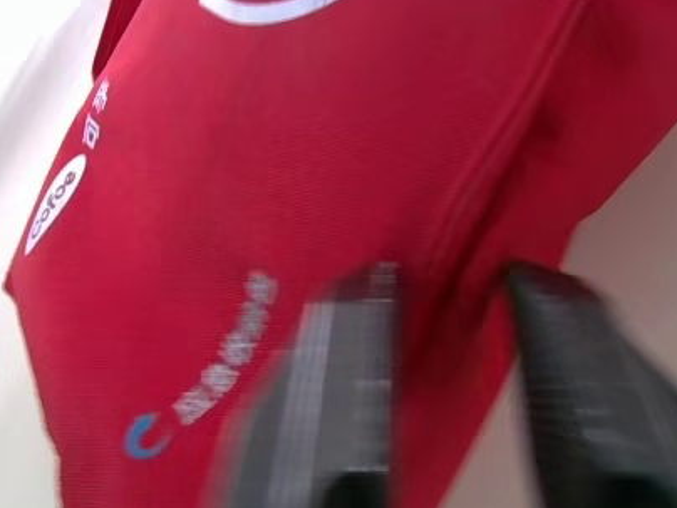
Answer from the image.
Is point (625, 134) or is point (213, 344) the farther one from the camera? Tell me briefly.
Point (213, 344) lies farther out.

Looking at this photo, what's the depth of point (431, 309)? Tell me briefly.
Roughly 0.091 metres from the viewpoint.

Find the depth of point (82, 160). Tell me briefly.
Roughly 0.174 metres.

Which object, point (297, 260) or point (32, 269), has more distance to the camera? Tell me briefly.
I'd go with point (32, 269).

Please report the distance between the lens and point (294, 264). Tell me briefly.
0.112 metres.

